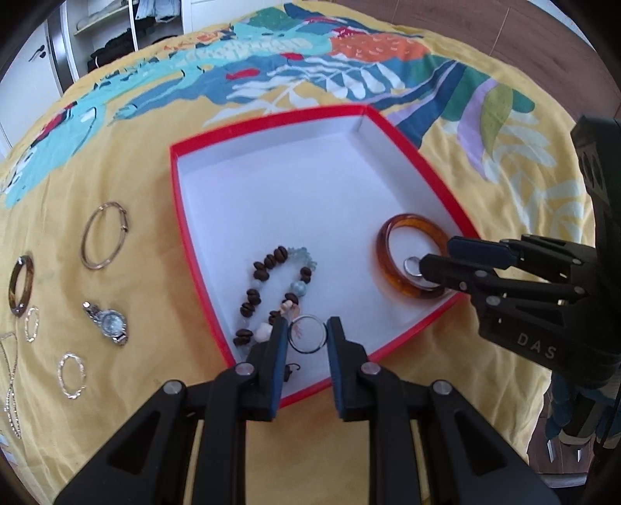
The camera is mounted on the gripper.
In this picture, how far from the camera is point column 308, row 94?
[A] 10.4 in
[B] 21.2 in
[A]
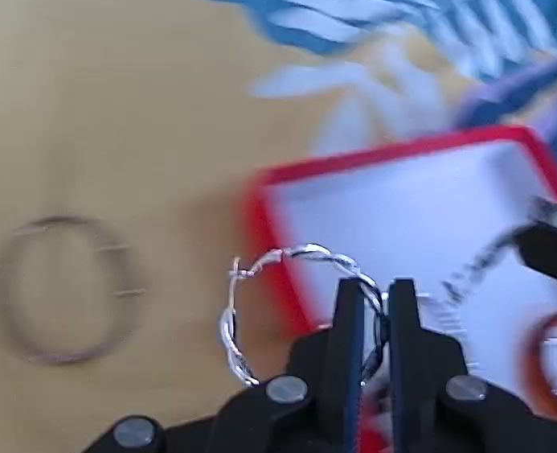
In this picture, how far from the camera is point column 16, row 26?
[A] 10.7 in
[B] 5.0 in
[A]
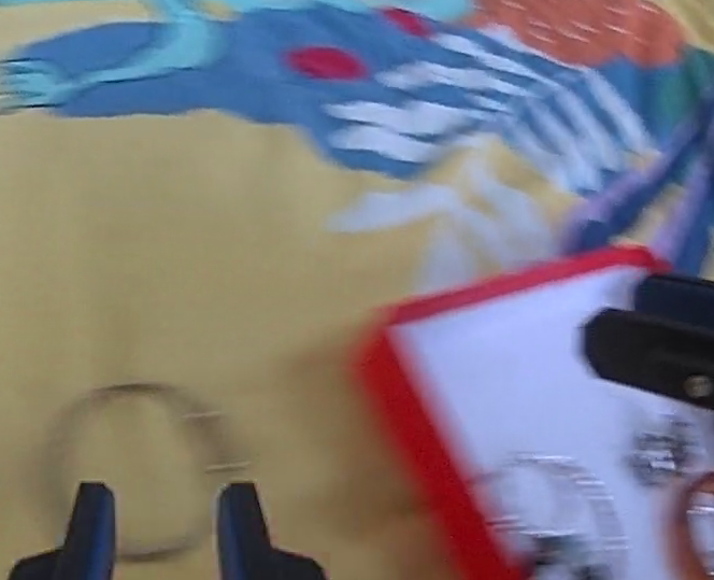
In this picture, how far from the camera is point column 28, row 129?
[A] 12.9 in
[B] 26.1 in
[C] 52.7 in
[A]
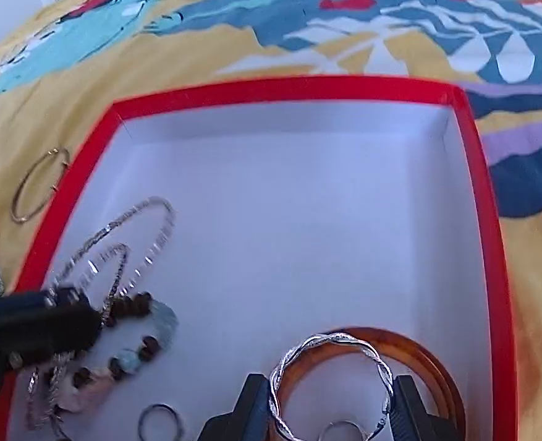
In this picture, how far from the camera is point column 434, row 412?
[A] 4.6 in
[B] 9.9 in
[A]
